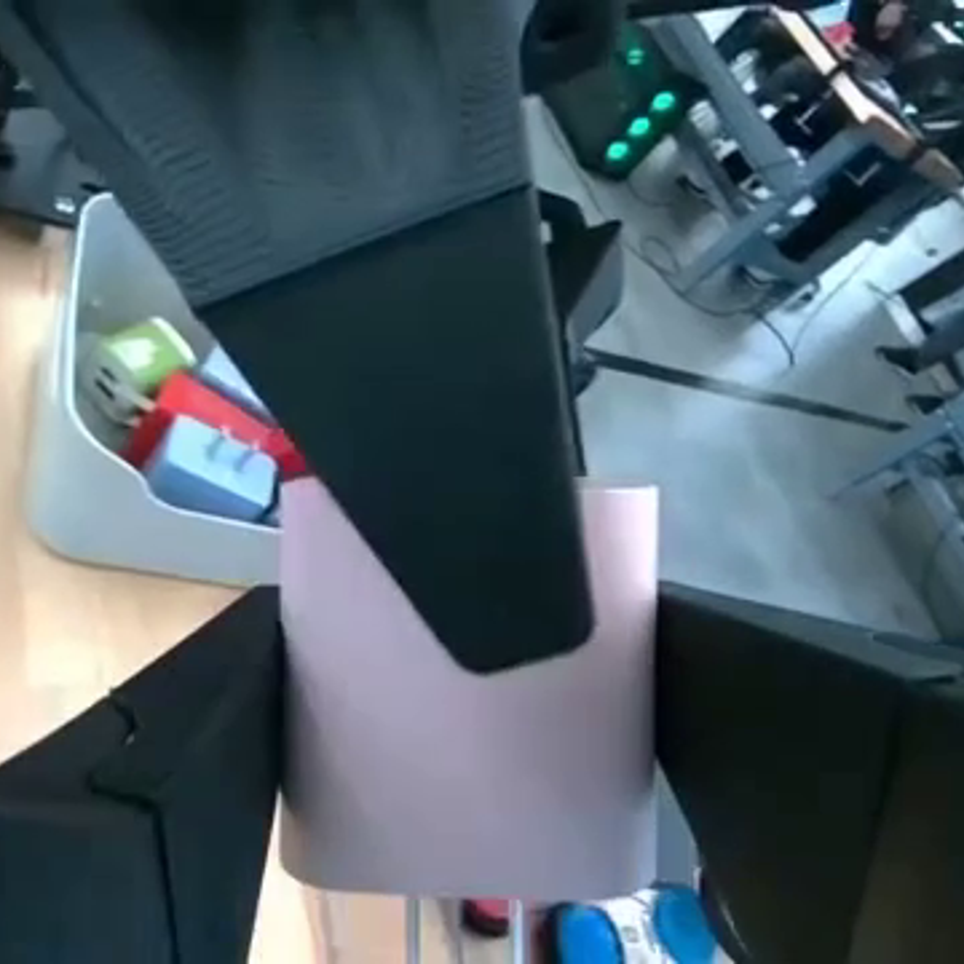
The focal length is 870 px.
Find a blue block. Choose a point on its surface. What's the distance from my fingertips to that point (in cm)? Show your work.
Where the fingertips would meet: at (472, 627), depth ~ 10.9 cm
Blue block: at (210, 472), depth ~ 33.9 cm
Ahead = object depth - fingertip depth = 33.9 - 10.9 = 23.0 cm
Right of the fingertips ~ -8.0 cm
Down from the fingertips ~ -2.1 cm
Total distance = sqrt(ahead**2 + right**2 + down**2) = sqrt(23.0**2 + (-8.0)**2 + (-2.1)**2) = 24.4 cm
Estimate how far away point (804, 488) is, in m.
2.913
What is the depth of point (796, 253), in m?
3.350
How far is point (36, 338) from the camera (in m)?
0.400
